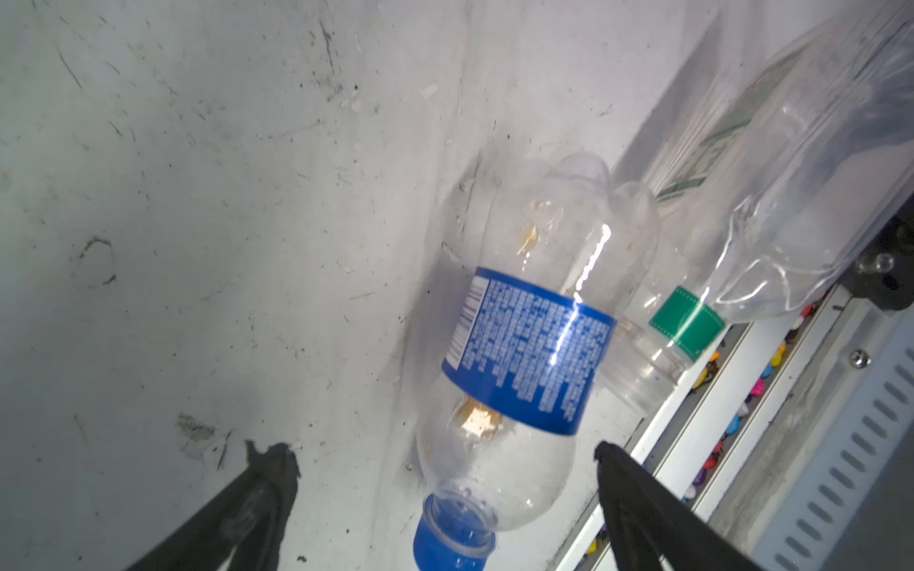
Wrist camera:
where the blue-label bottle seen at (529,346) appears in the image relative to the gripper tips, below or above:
above
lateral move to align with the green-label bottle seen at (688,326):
right 9.2 cm
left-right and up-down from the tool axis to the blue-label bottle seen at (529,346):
right 2.6 cm / up 2.3 cm
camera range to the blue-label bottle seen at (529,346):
10.5 cm
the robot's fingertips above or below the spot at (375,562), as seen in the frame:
above
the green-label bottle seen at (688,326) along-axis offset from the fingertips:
4.1 cm
